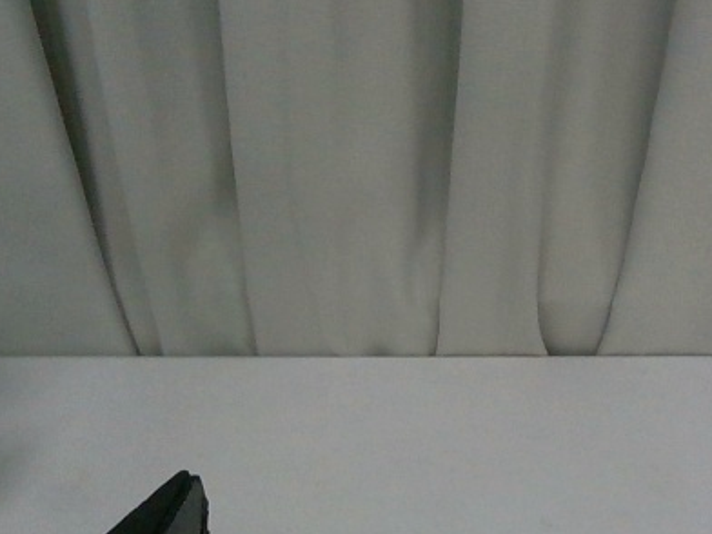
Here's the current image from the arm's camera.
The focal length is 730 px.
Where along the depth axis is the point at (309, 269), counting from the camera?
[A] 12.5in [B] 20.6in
[B]
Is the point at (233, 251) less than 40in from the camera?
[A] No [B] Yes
[B]
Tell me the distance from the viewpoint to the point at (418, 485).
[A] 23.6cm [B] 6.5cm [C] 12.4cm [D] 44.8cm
[D]
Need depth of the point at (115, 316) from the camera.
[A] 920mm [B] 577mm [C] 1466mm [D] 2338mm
[B]
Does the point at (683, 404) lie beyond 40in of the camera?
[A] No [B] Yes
[A]
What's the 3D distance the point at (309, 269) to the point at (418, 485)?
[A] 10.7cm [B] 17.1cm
[B]
